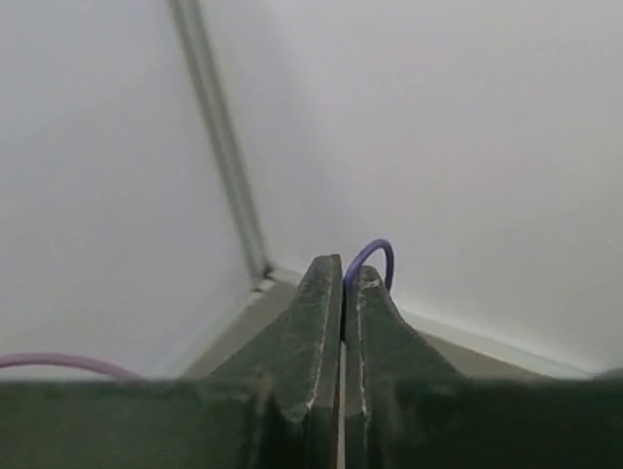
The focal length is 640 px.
Query: At what distance from the camera does pixel (326, 240) appear? Give it in centimeters. Roughly is fine. Tell me briefly.
Result: The camera sees pixel (326, 240) at a depth of 90 cm.
Query: At what distance from the camera does pixel (226, 292) appear? Give it in centimeters. Roughly is fine. Tell me briefly.
Result: The camera sees pixel (226, 292) at a depth of 99 cm.
Query: At what distance from the camera does pixel (527, 90) appear? Give it in centimeters. Roughly is fine. Tell me briefly.
Result: The camera sees pixel (527, 90) at a depth of 58 cm.
Query: At what distance from the camera does pixel (59, 219) appear? Give it in centimeters. Roughly is fine. Tell me briefly.
Result: The camera sees pixel (59, 219) at a depth of 73 cm.
Query: At what distance from the camera does pixel (599, 4) appear? Give it in centimeters. Roughly is fine. Tell me briefly.
Result: The camera sees pixel (599, 4) at a depth of 50 cm.
Query: At what distance from the camera does pixel (2, 168) appear? Give it in centimeters. Roughly is fine. Tell me briefly.
Result: The camera sees pixel (2, 168) at a depth of 66 cm.
Query: Tell me the distance from the viewpoint to pixel (467, 424). Give it in centimeters. Roughly is fine. Tell me briefly.
Result: The range from the camera to pixel (467, 424) is 3 cm.
Query: What's the straight distance from pixel (467, 424) over to pixel (59, 219)? Give it in centimeters. Roughly is fine. Tell me briefly.
Result: The direct distance between pixel (467, 424) and pixel (59, 219) works out to 76 cm.
